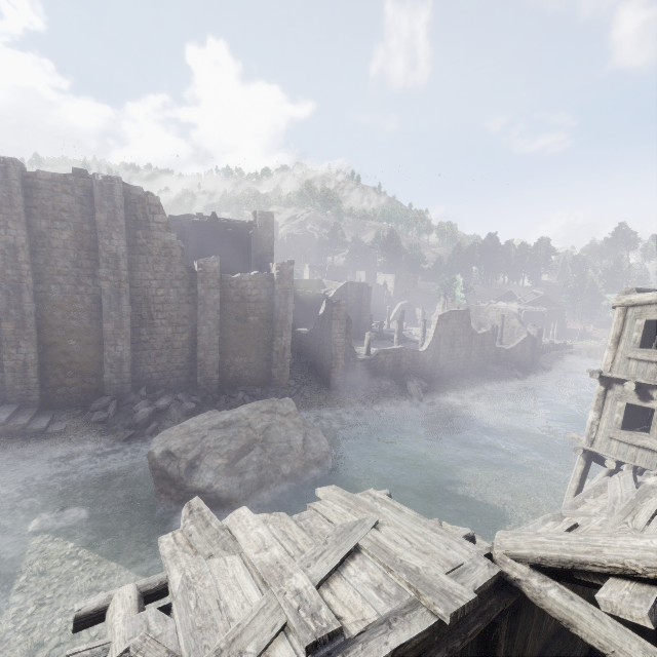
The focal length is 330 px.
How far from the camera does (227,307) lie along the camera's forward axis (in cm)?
2177

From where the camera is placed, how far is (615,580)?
3709 mm

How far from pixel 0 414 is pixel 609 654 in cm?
2297

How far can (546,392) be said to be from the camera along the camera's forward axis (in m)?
33.8

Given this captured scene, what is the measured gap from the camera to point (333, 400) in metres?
25.2

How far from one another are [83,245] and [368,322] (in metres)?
28.4

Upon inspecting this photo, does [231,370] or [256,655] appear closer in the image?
[256,655]

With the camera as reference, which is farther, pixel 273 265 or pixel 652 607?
pixel 273 265

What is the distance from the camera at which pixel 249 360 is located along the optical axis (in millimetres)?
23062

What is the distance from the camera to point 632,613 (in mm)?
3258

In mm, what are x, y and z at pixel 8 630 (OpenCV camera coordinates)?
(-8350, 7895, 8578)

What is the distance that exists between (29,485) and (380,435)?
17.9 meters

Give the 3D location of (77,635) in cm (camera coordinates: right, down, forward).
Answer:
(-658, 806, 861)

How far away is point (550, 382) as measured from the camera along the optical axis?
3672cm

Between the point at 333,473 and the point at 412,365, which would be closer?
the point at 333,473

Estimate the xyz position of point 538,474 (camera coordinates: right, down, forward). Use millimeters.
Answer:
(11942, 8322, 18688)

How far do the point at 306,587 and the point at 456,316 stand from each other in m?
32.1

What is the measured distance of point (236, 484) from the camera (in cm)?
1323

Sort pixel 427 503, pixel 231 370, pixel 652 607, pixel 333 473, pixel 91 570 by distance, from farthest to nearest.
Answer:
pixel 231 370 > pixel 333 473 > pixel 427 503 > pixel 91 570 > pixel 652 607

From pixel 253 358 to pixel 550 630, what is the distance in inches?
773

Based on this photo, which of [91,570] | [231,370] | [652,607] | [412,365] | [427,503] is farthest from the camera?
[412,365]

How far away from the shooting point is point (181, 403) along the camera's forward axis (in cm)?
1998

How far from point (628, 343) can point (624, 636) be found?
10.5m
